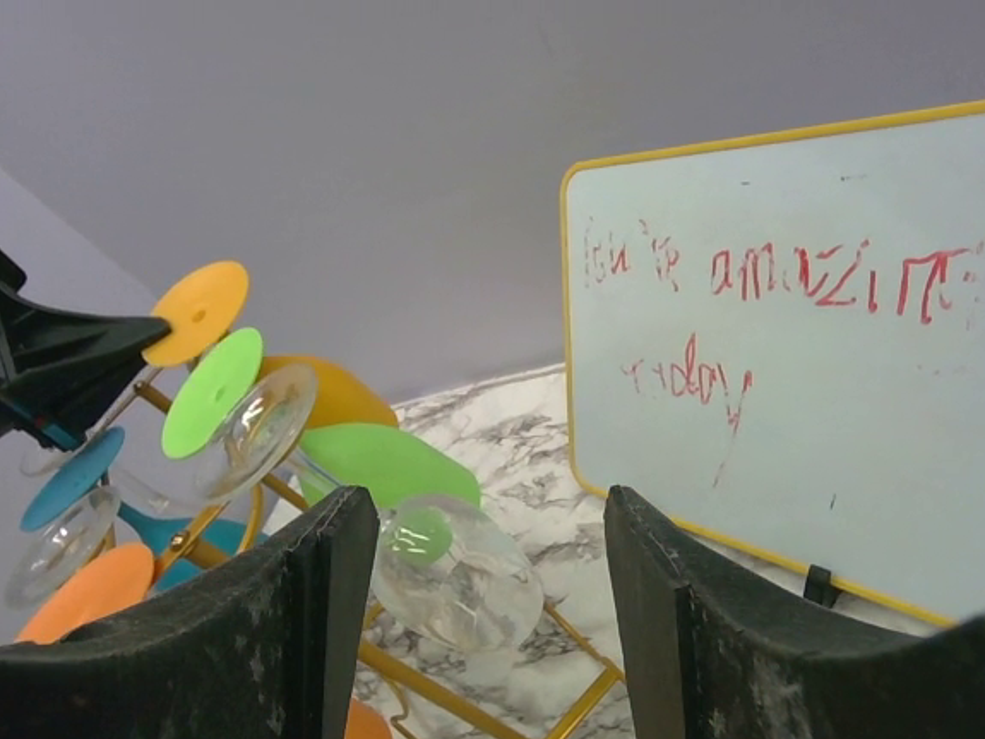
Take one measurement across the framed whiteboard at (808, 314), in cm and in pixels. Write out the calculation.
Actual span ~ 27.1 cm
Edge pixels: (808, 129), (808, 564)
Span in pixels = 564 - 129 = 435 px
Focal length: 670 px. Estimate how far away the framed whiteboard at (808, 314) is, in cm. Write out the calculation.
Depth = focal length * actual span / span in pixels = 670 * 27.1 / 435 = 41.7 cm
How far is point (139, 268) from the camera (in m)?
0.862
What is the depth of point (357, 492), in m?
0.139
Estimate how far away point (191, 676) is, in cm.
6.6
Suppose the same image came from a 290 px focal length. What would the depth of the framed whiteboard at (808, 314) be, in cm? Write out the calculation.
Depth = focal length * actual span / span in pixels = 290 * 27.1 / 435 = 18.1 cm
